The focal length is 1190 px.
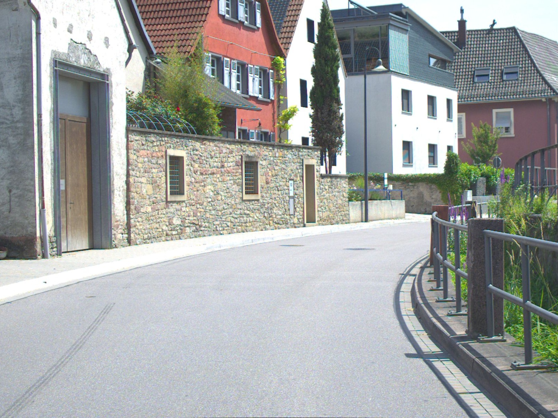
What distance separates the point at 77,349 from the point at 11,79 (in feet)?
45.8

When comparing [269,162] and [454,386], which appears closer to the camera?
[454,386]

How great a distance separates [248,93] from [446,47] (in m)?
30.5

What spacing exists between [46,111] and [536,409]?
18143mm

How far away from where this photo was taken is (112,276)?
2115 cm

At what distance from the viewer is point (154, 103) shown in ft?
108

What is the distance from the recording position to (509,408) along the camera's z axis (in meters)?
8.56

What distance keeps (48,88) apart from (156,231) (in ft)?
23.6

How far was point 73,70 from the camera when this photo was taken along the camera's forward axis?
26.2m

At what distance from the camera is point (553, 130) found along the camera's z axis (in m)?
78.2

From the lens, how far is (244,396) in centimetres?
900

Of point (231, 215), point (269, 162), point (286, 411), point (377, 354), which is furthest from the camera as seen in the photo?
point (269, 162)

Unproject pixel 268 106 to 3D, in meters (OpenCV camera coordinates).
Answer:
(-0.42, -3.90, 45.75)

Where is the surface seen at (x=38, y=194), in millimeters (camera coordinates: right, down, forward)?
(-4898, -294, 24383)

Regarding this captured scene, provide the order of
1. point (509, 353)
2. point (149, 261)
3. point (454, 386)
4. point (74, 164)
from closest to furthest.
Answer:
point (454, 386)
point (509, 353)
point (149, 261)
point (74, 164)

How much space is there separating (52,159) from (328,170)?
20408mm

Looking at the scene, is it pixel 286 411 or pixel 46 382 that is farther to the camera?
pixel 46 382

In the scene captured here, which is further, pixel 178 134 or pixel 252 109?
pixel 252 109

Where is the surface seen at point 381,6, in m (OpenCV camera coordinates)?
(5.73, -11.29, 66.86)

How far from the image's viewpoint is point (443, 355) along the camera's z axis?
37.3ft

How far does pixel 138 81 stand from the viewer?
36.3 metres

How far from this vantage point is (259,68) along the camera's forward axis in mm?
44808

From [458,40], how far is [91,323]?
2441 inches
